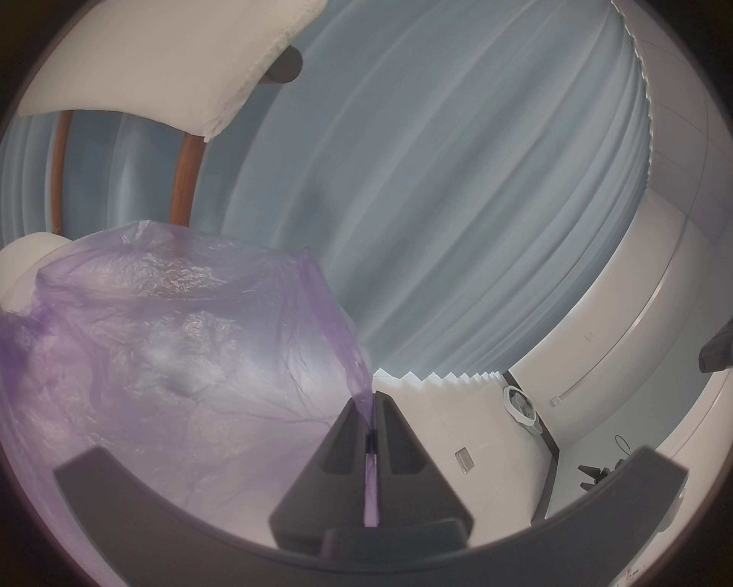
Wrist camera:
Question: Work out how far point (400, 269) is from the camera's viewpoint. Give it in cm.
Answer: 45.3 centimeters

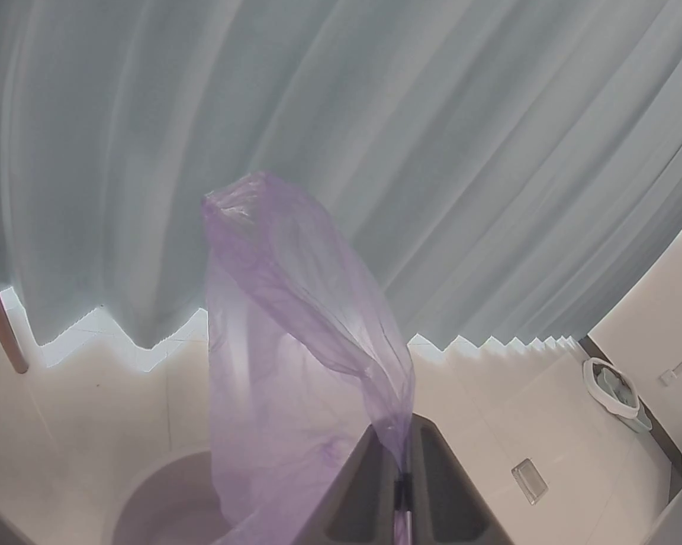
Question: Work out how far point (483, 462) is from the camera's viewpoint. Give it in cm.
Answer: 64.8 centimeters

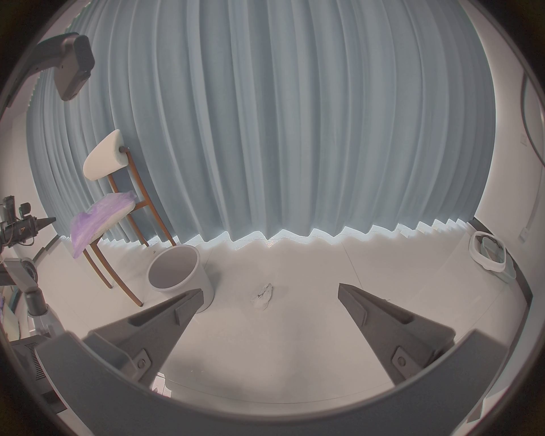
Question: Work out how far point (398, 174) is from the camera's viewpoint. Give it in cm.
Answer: 63.3 centimeters

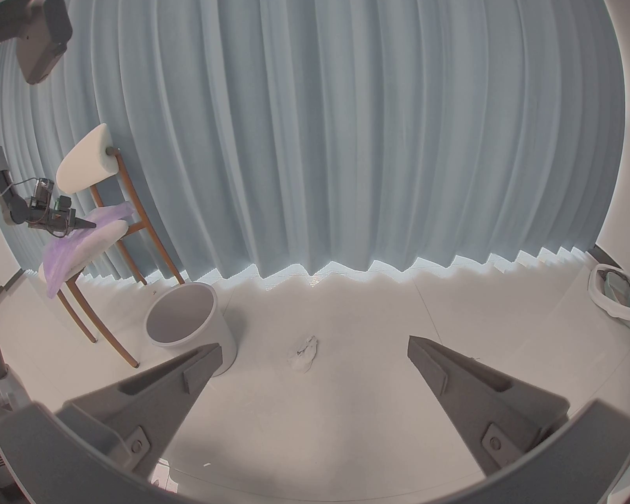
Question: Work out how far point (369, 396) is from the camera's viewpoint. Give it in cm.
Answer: 45.6 centimeters

